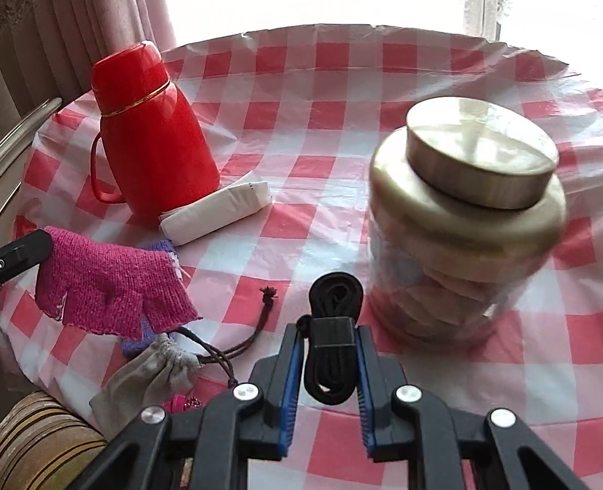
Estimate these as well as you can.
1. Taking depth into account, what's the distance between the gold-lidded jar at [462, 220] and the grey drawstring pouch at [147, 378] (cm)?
approx 26.5 centimetres
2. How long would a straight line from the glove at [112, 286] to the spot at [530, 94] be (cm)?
The distance is about 55.0 centimetres.
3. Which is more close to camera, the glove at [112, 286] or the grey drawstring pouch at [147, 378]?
I'd say the glove.
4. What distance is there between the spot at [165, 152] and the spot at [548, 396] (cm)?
Just about 45.8 centimetres.
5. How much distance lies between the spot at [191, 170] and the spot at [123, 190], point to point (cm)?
The distance is about 9.9 centimetres.
